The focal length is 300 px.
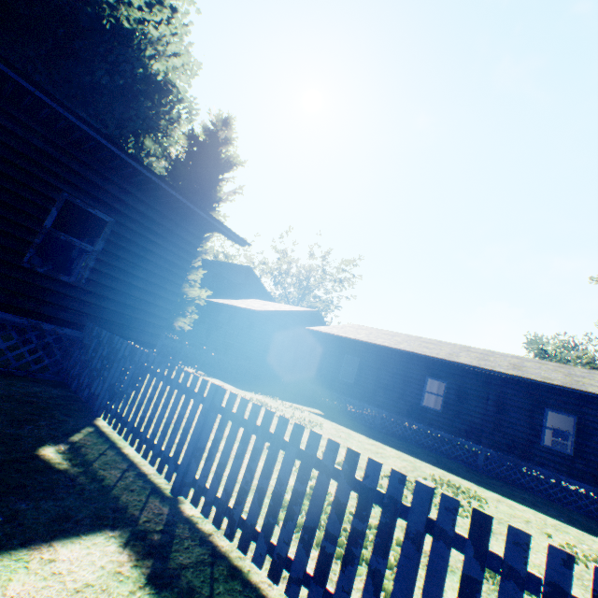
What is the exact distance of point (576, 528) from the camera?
8.70 metres

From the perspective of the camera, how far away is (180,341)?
14.4 m

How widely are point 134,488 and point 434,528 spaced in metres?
3.07

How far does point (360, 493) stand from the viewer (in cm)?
238

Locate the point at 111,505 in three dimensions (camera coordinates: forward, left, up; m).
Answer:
(2.90, 1.81, -2.00)

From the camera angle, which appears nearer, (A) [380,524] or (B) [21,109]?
(A) [380,524]

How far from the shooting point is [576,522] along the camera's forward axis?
9508 millimetres

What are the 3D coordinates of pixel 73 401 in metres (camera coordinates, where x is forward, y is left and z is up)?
(5.32, 4.01, -1.82)

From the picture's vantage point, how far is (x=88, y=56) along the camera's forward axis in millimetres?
16375

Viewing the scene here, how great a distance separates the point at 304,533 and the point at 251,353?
1816cm

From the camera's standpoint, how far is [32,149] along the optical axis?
5406 mm

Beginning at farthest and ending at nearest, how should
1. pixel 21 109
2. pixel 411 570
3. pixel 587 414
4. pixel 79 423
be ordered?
pixel 587 414, pixel 21 109, pixel 79 423, pixel 411 570

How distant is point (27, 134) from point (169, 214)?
111 inches

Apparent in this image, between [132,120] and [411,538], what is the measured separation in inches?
965

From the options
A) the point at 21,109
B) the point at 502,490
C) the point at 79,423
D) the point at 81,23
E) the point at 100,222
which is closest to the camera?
the point at 79,423

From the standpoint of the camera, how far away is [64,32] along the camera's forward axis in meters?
15.7

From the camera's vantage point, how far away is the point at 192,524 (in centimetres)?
301

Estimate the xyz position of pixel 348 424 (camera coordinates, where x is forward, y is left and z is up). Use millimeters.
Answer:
(14633, -2401, -6150)

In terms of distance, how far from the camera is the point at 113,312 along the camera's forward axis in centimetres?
679

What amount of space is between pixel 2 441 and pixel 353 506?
15.7 ft

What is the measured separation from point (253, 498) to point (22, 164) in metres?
6.69

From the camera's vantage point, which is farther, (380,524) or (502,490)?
(502,490)
